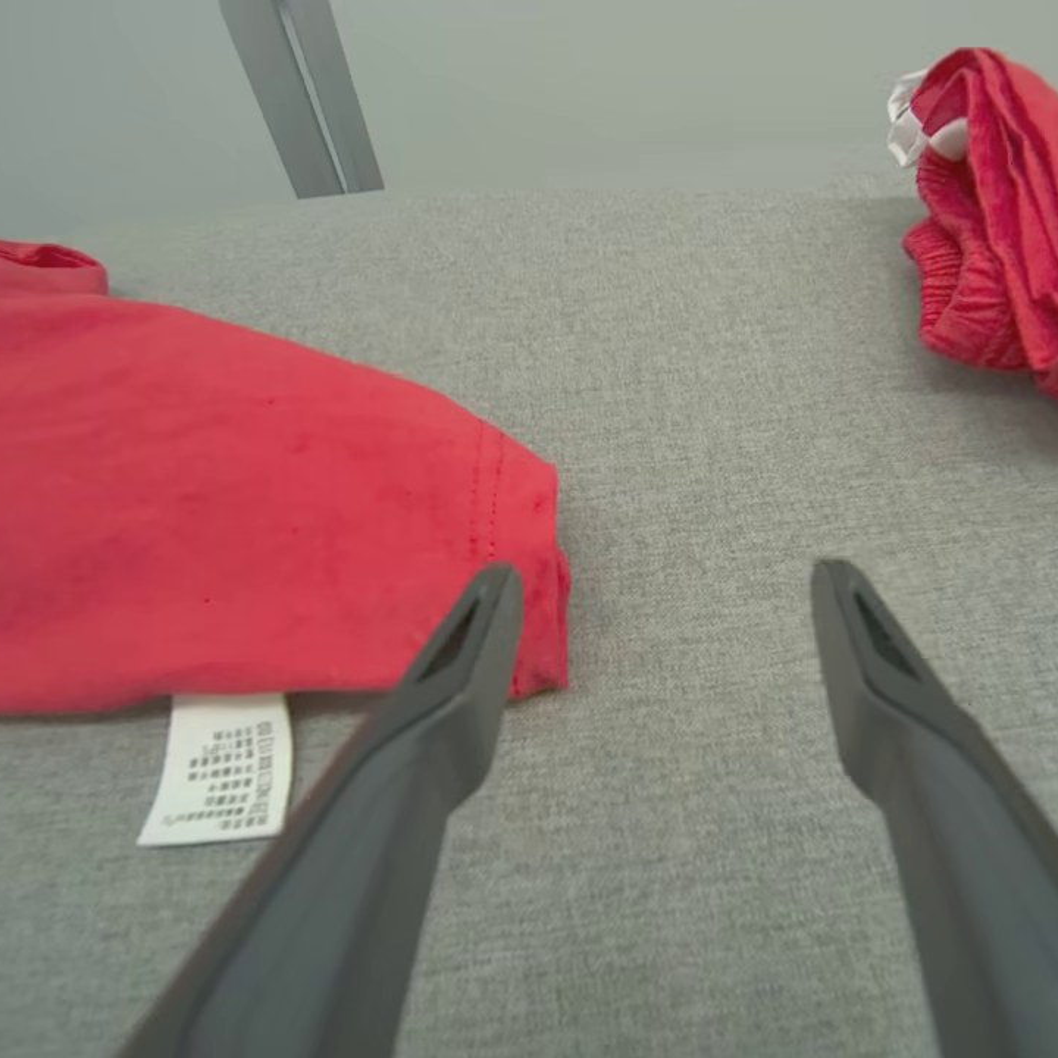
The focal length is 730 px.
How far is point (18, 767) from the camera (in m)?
0.140
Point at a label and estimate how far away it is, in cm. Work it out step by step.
Location: (224, 788)
Edge pixels: (212, 695), (215, 840)
Apparent span = √((215 − 212)² + (840 − 695)²) = 145 px
Real span ≈ 2.9 cm
Depth = focal length × real span ÷ apparent span = 730 × 2.9 ÷ 145 = 14.6 cm
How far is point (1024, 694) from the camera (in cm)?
14.6
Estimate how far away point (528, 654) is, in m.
0.138
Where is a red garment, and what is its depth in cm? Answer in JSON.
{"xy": [74, 504], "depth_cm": 15.5}
